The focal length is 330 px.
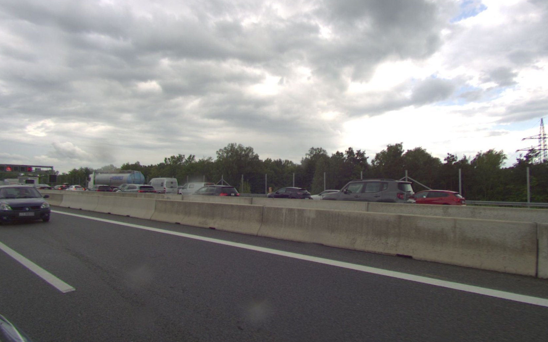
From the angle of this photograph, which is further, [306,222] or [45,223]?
[45,223]

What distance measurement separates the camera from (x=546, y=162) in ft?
208

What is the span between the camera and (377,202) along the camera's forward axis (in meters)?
11.3

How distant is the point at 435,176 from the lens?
209ft

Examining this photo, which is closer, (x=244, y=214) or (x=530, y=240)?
(x=530, y=240)

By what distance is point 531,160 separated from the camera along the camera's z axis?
175 feet

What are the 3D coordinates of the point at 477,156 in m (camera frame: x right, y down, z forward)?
(38.23, -2.68, 60.85)

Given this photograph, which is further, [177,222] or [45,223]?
[45,223]

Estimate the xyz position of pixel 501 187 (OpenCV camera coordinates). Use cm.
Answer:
(3941, 278, 5583)

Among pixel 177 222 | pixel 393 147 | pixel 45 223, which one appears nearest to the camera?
pixel 177 222

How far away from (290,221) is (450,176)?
63.0 metres

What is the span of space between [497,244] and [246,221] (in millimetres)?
6022

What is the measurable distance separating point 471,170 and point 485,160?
4.14m

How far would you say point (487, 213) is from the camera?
9.06 metres

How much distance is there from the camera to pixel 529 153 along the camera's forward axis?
54424 mm

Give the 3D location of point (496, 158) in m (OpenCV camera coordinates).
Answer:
(39.38, -2.22, 57.30)

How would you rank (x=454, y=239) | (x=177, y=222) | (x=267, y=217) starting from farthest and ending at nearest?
(x=177, y=222), (x=267, y=217), (x=454, y=239)

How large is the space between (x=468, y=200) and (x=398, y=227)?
14.6 metres

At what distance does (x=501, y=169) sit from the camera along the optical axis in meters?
56.6

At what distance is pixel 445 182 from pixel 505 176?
986 centimetres

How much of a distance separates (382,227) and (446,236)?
120cm

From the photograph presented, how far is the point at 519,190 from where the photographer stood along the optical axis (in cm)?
5236

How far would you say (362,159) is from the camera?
7611cm
